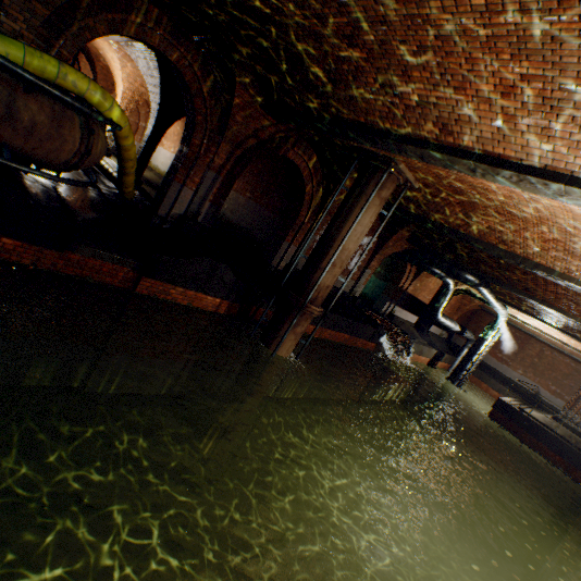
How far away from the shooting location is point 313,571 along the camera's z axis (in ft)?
30.2

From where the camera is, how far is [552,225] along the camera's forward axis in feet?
23.4

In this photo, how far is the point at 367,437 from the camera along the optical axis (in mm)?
17799

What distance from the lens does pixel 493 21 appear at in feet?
11.4

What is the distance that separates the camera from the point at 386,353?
64.2ft

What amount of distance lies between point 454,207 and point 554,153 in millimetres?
4992

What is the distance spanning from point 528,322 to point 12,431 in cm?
2453

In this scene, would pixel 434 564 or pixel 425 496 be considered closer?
pixel 434 564

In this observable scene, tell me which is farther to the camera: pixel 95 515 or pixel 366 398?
pixel 366 398

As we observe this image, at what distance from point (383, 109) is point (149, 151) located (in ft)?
36.2

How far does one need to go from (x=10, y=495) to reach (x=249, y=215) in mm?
12953

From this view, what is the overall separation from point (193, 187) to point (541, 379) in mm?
30787

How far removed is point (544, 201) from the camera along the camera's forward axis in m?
6.18

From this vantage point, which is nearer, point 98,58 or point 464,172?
point 464,172

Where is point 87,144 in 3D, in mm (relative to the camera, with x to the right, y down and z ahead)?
(-3056, -2201, 5218)

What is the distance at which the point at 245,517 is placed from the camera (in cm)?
955

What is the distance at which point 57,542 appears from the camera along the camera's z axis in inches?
256

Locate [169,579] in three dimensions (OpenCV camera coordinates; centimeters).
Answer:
(-246, 585, 694)

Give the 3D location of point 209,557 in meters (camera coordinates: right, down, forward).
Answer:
(-1.86, 6.13, 7.88)

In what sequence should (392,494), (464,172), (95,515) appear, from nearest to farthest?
(464,172) → (95,515) → (392,494)

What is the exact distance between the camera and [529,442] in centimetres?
1796

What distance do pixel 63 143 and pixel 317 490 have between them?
12.5m

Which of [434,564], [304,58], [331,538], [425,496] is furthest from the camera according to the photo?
[425,496]
